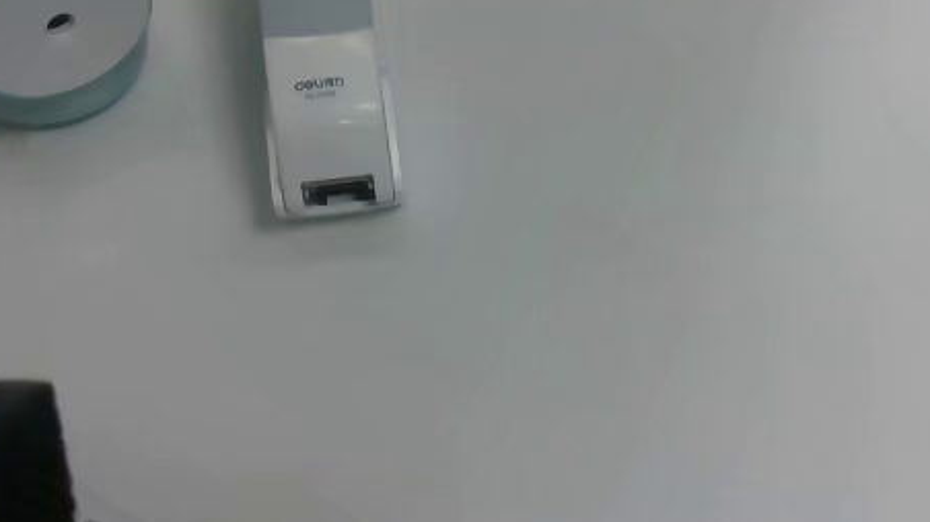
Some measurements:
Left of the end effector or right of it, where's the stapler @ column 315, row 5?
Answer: Left.
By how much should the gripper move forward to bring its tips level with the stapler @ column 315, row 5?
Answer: 0.292 m.
